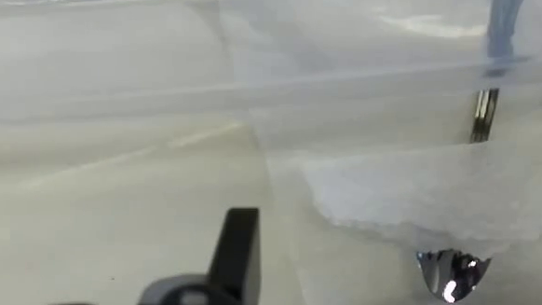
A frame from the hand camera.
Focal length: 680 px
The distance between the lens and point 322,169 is 28.3 centimeters.
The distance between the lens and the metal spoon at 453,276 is 29.5 centimeters.
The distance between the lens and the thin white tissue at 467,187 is 28.2 centimeters.
